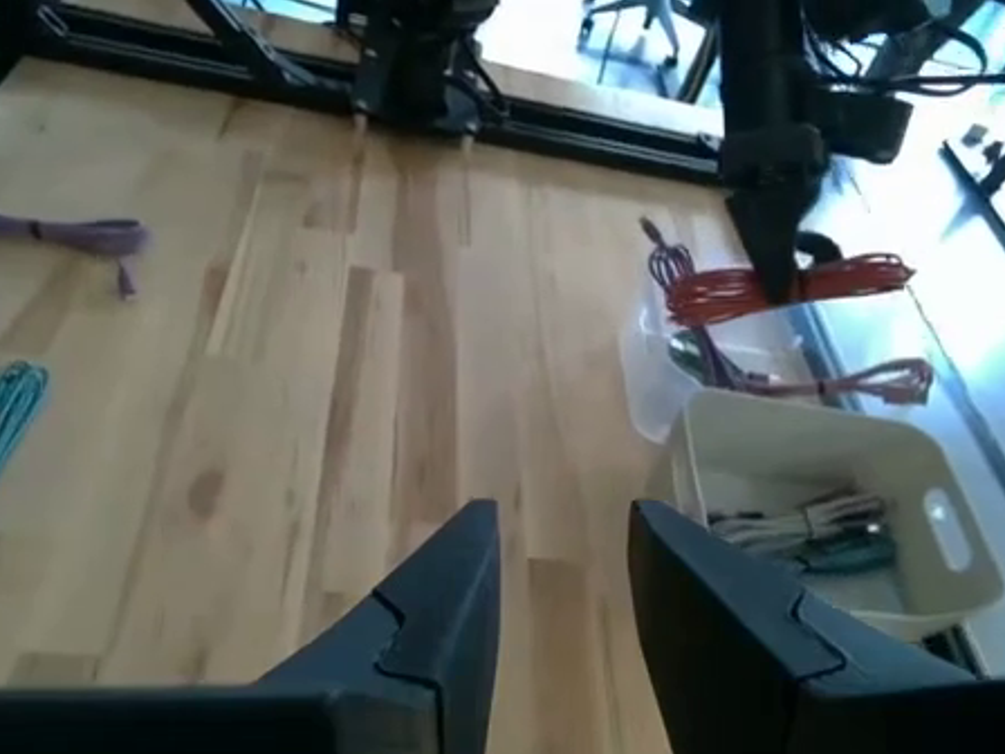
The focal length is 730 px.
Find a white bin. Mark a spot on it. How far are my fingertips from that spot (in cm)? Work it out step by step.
Where the fingertips would meet: pixel (574, 527), depth ~ 10.9 cm
White bin: pixel (757, 454), depth ~ 52.0 cm
Forward = object depth - fingertip depth = 52.0 - 10.9 = 41.1 cm
Right of the fingertips ~ 17.1 cm
Down from the fingertips ~ 1.8 cm
Distance = sqrt(forward**2 + right**2 + down**2) = sqrt(41.1**2 + 17.1**2 + 1.8**2) = 44.6 cm
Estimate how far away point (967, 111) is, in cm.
359.4
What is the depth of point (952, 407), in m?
2.09
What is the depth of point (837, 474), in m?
0.54
